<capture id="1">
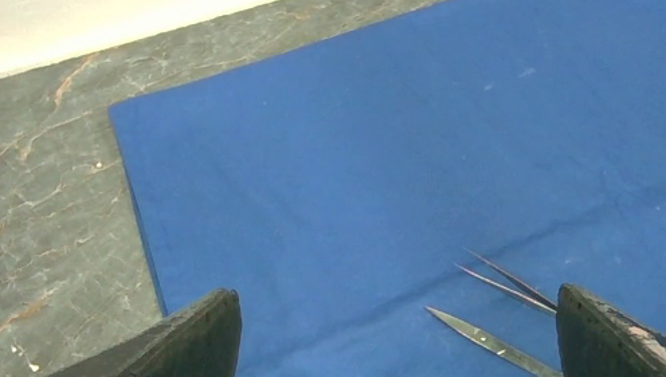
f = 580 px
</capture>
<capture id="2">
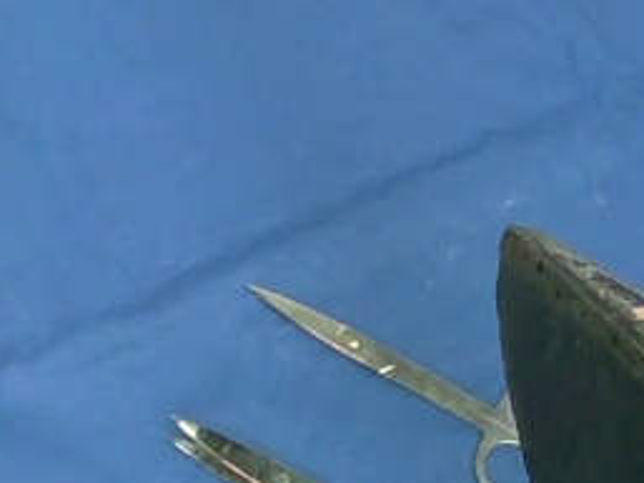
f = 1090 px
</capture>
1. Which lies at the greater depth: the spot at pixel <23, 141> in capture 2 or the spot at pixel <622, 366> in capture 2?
The spot at pixel <23, 141> in capture 2.
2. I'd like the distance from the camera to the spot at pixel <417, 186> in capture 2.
Around 47.6 centimeters.
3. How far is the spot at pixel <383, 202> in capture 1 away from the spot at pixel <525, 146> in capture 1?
Around 13.8 centimeters.
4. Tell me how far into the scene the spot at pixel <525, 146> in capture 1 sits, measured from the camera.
Around 50.2 centimeters.
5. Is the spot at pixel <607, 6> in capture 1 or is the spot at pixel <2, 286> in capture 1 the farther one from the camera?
The spot at pixel <607, 6> in capture 1.
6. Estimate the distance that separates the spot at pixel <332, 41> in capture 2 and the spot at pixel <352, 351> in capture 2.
Around 15.3 centimeters.
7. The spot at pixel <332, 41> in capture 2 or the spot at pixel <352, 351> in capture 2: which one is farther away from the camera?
The spot at pixel <332, 41> in capture 2.
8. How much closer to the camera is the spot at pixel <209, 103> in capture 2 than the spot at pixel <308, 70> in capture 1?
9.8 centimeters.
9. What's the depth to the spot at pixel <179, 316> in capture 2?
Around 43.9 centimeters.
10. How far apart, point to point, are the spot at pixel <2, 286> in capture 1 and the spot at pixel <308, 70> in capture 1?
Around 32.1 centimeters.
